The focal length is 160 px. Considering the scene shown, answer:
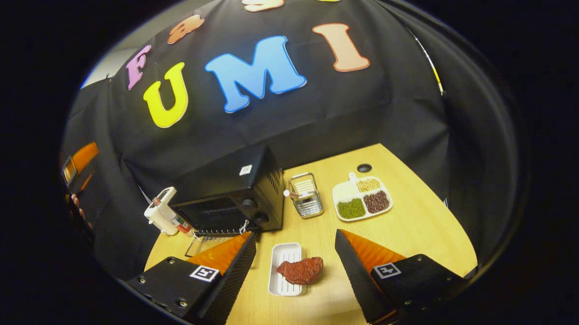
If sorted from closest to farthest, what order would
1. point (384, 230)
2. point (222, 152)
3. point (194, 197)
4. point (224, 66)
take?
point (384, 230) → point (194, 197) → point (224, 66) → point (222, 152)

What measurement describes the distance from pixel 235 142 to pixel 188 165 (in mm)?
290

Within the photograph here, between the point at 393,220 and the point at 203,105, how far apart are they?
29.37 inches

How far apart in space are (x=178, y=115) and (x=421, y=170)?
113.4 cm

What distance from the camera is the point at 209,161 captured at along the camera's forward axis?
0.617 m

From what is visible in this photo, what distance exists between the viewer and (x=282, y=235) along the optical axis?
37.2 centimetres

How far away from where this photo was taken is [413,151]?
53.4 cm

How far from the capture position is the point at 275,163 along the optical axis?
1.705 ft

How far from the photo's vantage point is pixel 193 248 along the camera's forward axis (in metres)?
0.411

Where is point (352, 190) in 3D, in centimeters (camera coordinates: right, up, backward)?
(17.8, -9.1, -41.3)

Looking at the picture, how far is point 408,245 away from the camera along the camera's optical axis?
212 millimetres

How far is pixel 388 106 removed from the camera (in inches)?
18.98

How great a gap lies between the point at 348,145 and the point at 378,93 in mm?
271

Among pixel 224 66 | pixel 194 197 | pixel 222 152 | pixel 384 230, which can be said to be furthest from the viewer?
pixel 222 152

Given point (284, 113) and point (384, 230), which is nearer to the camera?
point (384, 230)

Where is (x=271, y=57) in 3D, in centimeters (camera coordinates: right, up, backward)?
(-6.3, 41.3, -42.4)

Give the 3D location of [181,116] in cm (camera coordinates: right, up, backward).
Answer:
(-45.5, 22.5, -52.0)

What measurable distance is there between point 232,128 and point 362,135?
1.631ft

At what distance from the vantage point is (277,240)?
0.362m

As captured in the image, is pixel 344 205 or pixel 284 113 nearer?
pixel 344 205

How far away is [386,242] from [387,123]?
1.619 ft

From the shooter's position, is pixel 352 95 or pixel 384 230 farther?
pixel 352 95

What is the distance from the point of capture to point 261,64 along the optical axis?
0.437 m
